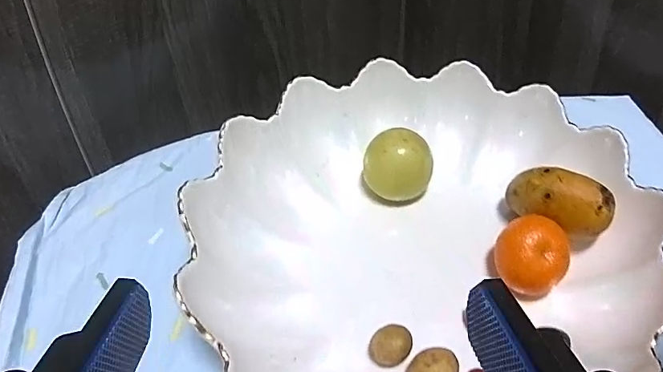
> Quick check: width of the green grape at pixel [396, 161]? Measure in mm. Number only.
45
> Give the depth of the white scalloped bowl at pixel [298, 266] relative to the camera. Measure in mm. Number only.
295
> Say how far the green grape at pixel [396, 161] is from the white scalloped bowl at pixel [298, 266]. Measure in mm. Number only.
90
